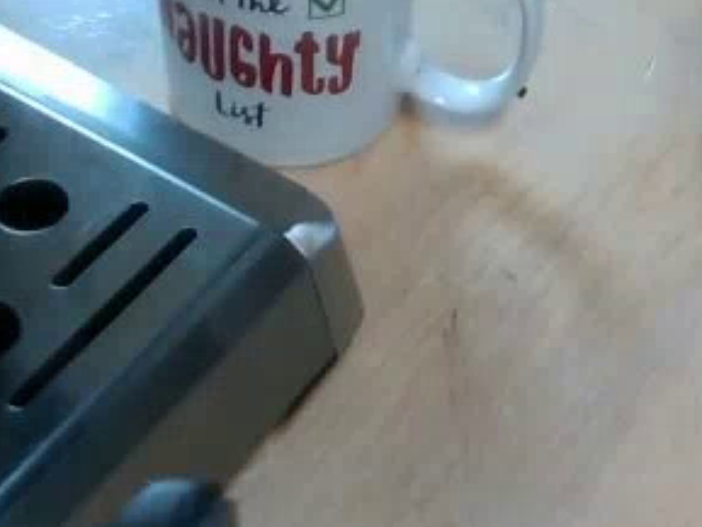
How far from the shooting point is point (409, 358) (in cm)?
43.7

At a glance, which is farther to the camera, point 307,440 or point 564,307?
point 564,307

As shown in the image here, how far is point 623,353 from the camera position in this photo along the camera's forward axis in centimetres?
44.1

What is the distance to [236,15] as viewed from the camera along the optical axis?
0.43m

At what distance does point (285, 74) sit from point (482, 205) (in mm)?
78

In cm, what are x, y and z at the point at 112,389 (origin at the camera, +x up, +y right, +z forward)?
(-3.0, -5.6, 35.9)

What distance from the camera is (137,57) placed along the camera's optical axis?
517mm

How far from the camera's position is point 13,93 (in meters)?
0.42

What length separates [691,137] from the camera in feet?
1.65

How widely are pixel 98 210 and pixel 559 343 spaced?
14.2cm

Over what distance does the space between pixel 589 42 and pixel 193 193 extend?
7.65 inches

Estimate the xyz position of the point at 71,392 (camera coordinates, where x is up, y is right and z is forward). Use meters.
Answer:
(-0.030, -0.065, 0.358)

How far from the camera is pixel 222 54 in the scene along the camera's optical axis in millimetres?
452

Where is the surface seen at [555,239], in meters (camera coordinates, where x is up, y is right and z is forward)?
(0.008, 0.065, 0.470)

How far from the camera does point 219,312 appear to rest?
37.6cm

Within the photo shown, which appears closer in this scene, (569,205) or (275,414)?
(275,414)

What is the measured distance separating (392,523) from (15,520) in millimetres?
106

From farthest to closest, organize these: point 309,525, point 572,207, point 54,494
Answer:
point 572,207 > point 309,525 > point 54,494

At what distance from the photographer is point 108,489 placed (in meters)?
0.35

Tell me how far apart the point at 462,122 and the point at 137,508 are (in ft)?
1.31

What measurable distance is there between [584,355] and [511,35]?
0.15 metres

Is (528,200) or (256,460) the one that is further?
(528,200)

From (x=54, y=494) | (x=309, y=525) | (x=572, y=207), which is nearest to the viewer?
(x=54, y=494)
